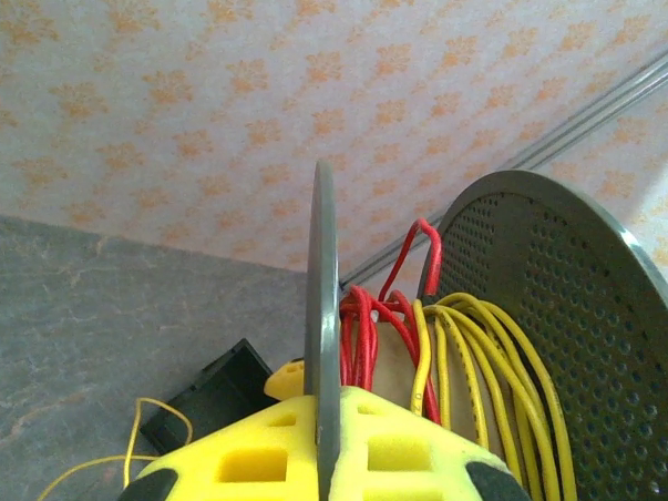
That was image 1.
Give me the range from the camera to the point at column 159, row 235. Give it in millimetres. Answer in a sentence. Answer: The depth is 721 millimeters.
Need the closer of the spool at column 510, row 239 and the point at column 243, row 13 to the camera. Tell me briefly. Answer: Closer: the spool at column 510, row 239
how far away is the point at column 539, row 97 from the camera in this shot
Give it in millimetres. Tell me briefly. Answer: Looks like 718 millimeters.
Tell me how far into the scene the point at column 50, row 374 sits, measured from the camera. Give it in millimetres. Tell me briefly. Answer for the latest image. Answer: 512 millimeters, roughly.
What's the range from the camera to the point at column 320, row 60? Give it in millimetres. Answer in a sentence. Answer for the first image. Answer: It's 530 millimeters away.
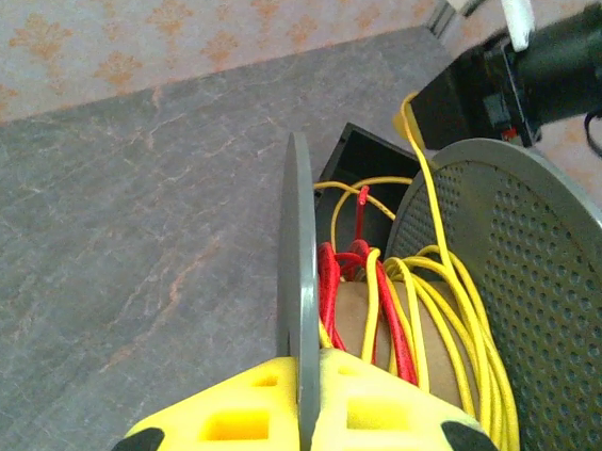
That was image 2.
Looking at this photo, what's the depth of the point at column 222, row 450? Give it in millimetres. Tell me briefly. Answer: Roughly 60 millimeters.
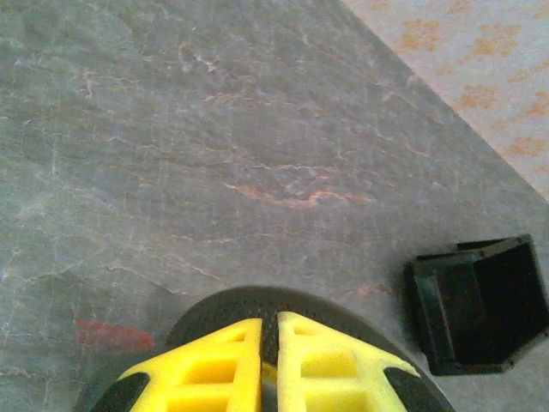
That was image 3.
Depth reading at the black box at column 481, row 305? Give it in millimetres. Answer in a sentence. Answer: The depth is 466 millimeters.
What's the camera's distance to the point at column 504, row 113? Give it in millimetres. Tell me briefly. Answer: Looks like 522 millimeters.
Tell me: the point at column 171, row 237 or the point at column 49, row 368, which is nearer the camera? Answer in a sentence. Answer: The point at column 49, row 368 is nearer the lens.
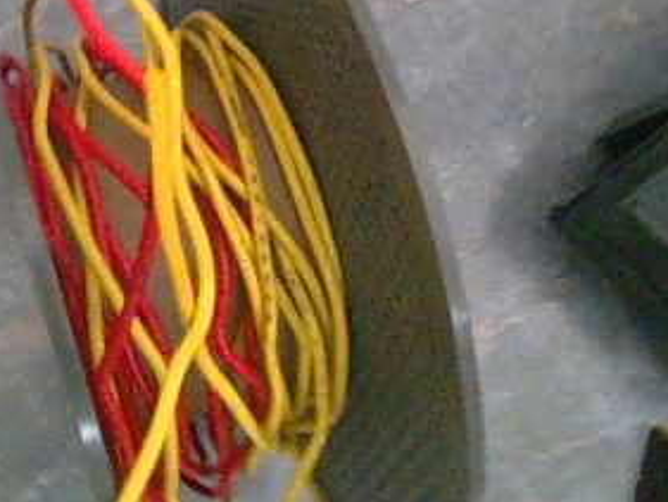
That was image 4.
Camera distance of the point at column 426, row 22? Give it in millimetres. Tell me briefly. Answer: Approximately 384 millimeters.
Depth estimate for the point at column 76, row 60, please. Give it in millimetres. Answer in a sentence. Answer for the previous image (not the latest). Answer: The depth is 259 millimeters.
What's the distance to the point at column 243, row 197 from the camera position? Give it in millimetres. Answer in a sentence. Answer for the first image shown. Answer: I'd estimate 709 millimeters.
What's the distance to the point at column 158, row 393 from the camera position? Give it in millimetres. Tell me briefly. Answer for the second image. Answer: 399 millimeters, roughly.
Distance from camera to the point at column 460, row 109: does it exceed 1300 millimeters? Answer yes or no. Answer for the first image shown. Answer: no
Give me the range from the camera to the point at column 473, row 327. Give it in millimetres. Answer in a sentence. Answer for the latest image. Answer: The camera is 372 millimeters from the point at column 473, row 327.
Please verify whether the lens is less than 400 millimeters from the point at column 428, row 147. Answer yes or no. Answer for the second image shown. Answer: yes
